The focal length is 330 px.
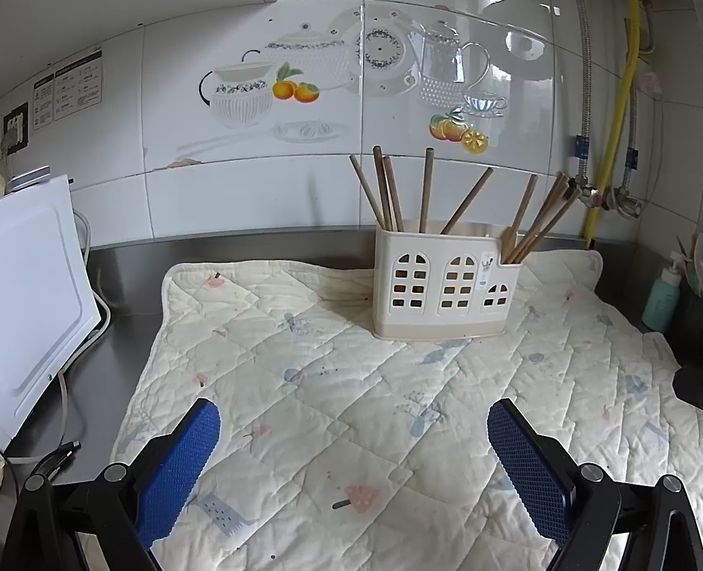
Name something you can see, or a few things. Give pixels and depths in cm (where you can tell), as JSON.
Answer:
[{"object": "tiled wall", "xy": [242, 183], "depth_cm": 44.9}, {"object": "teal bottle", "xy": [662, 301]}, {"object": "cream utensil holder", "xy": [445, 288], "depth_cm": 39.3}, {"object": "white microwave", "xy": [4, 309]}, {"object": "steel counter", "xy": [135, 272], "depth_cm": 46.6}, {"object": "quilted cloth", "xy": [351, 446], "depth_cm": 26.7}]

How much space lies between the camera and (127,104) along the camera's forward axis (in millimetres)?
363

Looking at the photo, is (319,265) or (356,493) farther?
(319,265)

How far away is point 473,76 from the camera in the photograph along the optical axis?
0.410 metres

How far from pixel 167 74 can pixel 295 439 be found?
1.651 ft

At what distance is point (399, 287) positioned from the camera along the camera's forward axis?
0.394 meters

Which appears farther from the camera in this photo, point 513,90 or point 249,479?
point 513,90

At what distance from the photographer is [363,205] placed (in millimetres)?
486

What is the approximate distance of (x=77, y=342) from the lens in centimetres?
35.5

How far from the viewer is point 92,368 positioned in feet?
1.157

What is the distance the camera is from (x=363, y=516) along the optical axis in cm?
20.4

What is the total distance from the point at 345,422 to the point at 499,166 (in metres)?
0.445

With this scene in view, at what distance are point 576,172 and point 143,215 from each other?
2.438 ft

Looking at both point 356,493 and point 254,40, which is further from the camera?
point 254,40

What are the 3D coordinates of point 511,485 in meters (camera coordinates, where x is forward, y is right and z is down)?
(0.219, 0.135, 0.165)

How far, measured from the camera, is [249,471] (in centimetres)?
23.5

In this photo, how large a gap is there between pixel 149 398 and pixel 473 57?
627 millimetres

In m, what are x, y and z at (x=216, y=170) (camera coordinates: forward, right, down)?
(0.435, -0.194, -0.168)
